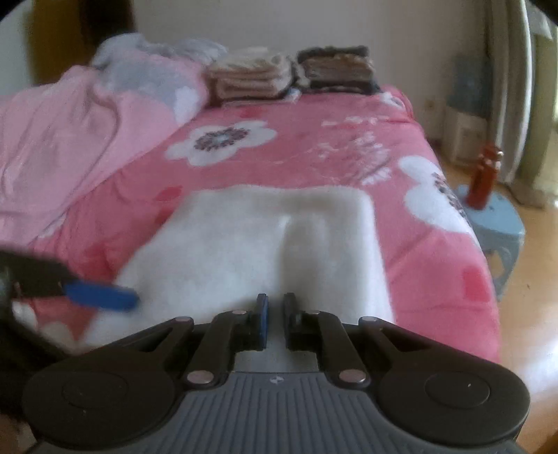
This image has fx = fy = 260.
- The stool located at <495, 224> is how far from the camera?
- 57 cm.
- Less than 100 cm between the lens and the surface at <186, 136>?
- Yep.
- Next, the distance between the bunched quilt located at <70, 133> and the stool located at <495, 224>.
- 117 cm.
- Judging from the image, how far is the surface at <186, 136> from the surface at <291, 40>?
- 132 cm.
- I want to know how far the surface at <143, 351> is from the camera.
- 7 cm.
